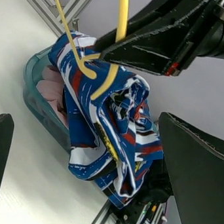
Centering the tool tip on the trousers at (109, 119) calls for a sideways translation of 1.6 in right.
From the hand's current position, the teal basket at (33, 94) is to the left.
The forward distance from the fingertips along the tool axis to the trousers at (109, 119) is 5.9 in.
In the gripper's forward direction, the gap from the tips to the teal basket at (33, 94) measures 9.4 in.
